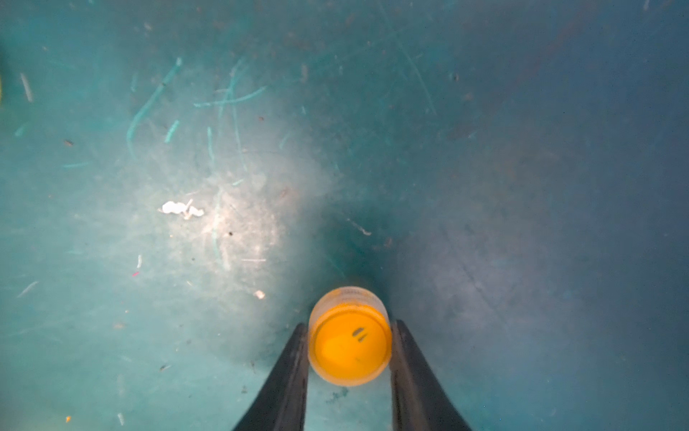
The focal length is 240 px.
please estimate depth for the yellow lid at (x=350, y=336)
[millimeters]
87 mm
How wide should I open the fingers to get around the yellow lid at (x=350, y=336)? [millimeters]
30 mm
